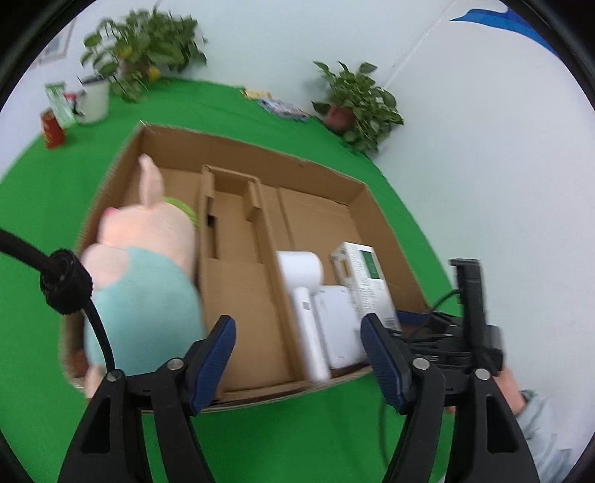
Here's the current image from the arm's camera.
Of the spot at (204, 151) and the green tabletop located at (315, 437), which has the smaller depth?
The green tabletop located at (315, 437).
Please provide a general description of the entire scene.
A large open cardboard container rests on a green surface, holding a pink plush toy with light blue clothing on one side and several white items on the other. Leafy plants and a few small objects stand near a pale wall in the background. Black gripper fingers with blue pads extend into the foreground, and another dark device is visible at the right beside a person's hand.
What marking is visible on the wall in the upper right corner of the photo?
A blue shape is visible on the white wall.
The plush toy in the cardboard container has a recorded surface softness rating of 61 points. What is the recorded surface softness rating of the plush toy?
61 points.
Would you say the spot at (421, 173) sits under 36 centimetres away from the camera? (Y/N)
N.
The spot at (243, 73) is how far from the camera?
68.9 centimetres.
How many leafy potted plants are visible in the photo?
Two plants.
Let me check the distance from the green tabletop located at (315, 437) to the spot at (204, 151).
42.4 centimetres.
